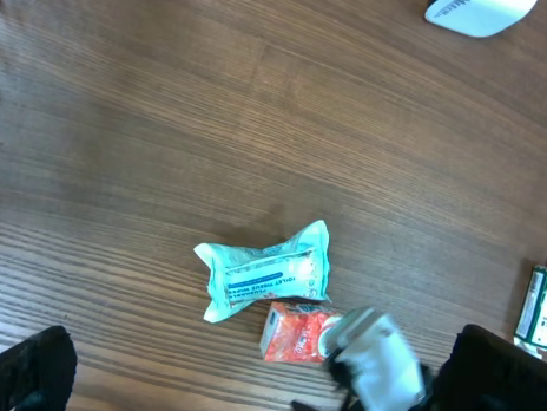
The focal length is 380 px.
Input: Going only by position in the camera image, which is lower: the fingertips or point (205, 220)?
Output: the fingertips
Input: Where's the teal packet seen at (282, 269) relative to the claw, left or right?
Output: right
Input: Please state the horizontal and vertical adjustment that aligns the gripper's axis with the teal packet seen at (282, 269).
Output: right 1.4 cm / down 12.2 cm
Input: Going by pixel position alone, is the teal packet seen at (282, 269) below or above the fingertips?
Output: above
